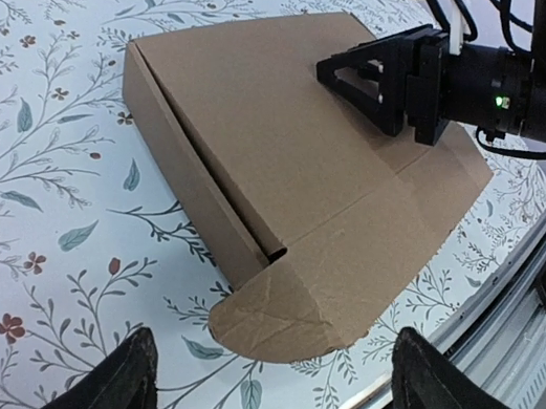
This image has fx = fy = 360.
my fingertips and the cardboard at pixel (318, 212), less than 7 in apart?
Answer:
Yes.
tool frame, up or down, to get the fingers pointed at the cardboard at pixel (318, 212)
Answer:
Down.
